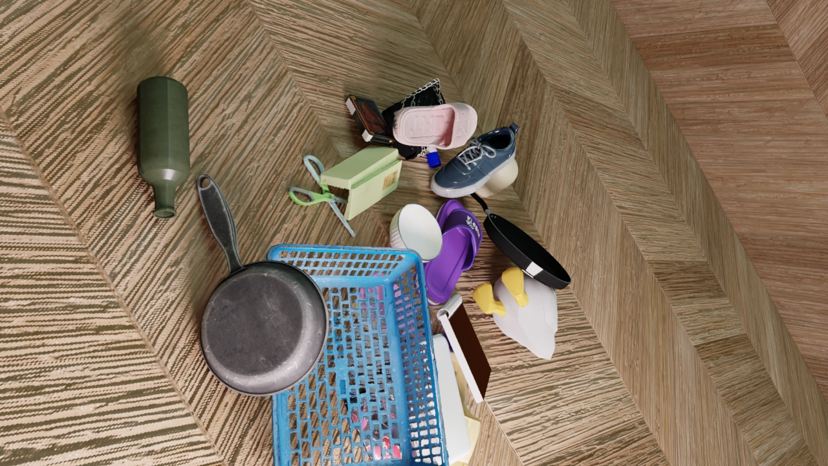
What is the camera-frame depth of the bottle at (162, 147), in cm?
85.7
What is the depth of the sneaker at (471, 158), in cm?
130.6
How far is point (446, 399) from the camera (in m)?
0.945
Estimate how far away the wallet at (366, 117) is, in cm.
119.7
